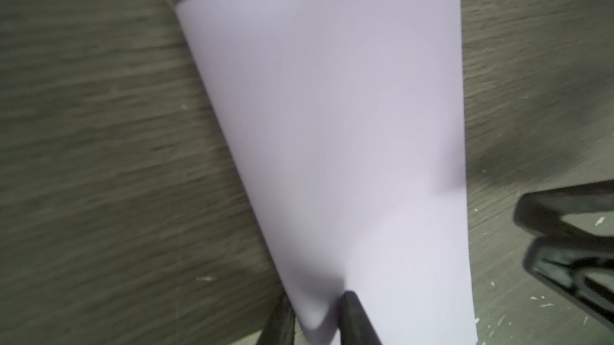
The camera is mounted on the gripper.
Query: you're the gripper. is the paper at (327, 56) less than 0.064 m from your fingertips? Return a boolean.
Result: false
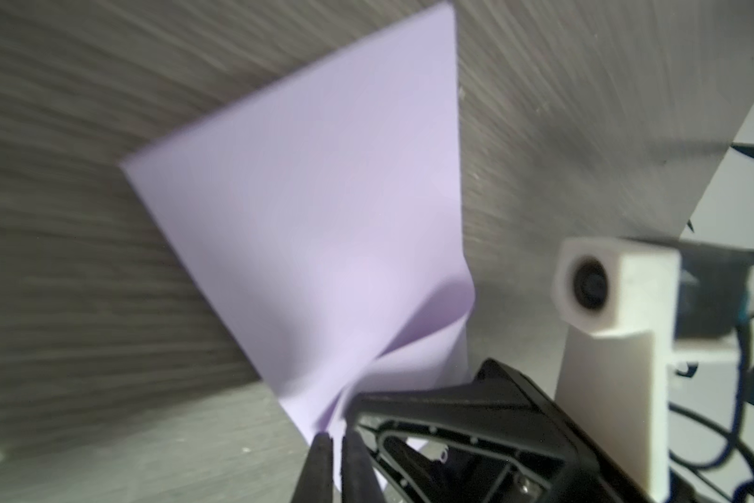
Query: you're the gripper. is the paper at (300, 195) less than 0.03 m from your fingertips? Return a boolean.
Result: false
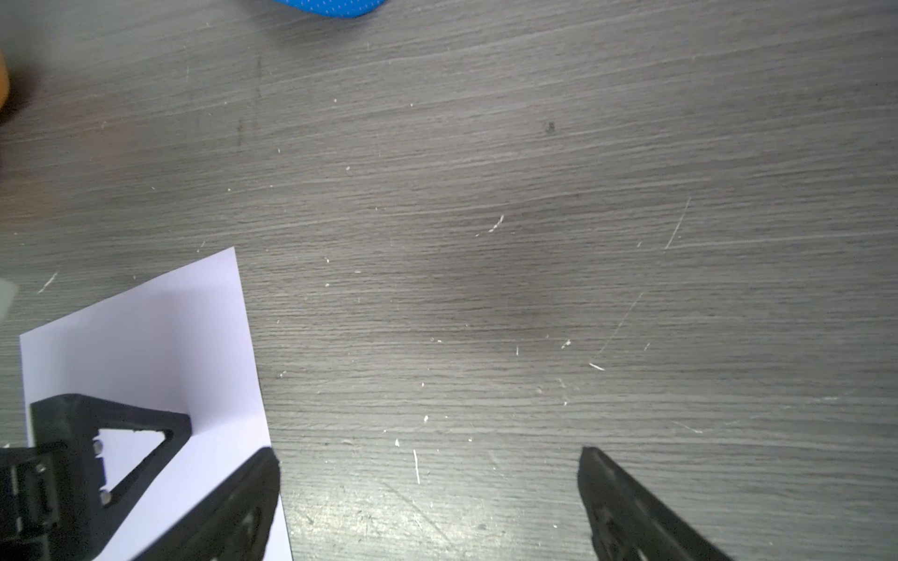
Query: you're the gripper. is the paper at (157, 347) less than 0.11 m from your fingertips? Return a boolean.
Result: false
